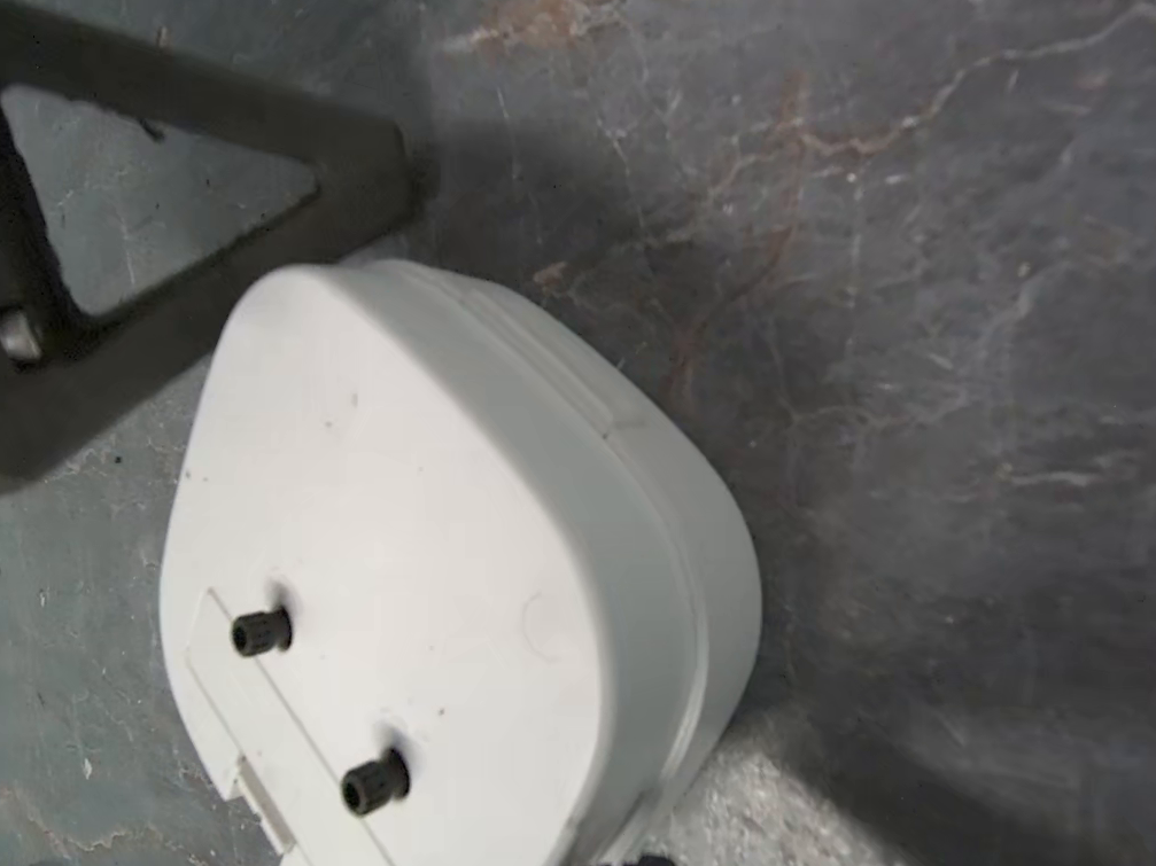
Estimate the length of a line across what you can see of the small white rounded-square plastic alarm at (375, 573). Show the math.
Physical size ≈ 8.4 cm
Endpoints: (201, 397), (644, 844)
Apparent size = √((644 - 201)² + (844 - 397)²) = 629 px
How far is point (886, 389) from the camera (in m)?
0.100
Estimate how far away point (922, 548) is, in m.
0.100
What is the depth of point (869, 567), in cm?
10.4
